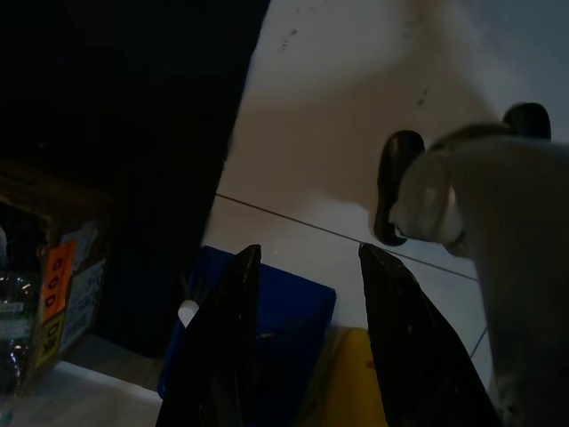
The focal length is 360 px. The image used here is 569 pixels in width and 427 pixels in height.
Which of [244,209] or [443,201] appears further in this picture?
[244,209]

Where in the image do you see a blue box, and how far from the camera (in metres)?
(267, 328), 0.631 metres

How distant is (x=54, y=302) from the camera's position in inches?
17.55

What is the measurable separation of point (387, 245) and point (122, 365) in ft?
1.553

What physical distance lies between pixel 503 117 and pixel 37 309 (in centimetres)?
66.7

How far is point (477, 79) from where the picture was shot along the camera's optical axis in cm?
53.4

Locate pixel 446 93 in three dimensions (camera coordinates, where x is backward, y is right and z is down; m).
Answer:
(-0.540, 0.234, -0.177)

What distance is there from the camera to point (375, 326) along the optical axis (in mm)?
95

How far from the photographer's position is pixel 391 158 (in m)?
0.544

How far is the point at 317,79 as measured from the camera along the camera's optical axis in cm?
54.7

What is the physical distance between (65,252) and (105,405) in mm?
291

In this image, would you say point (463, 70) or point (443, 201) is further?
point (463, 70)

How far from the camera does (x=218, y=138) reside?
57.4 cm

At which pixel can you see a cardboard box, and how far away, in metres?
(53,268), 0.416 metres

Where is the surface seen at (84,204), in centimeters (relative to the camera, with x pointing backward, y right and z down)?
(-46.3, -25.9, -1.2)

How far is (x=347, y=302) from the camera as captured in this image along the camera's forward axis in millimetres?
621

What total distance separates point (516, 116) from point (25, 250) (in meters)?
0.639

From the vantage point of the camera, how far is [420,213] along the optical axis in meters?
0.301
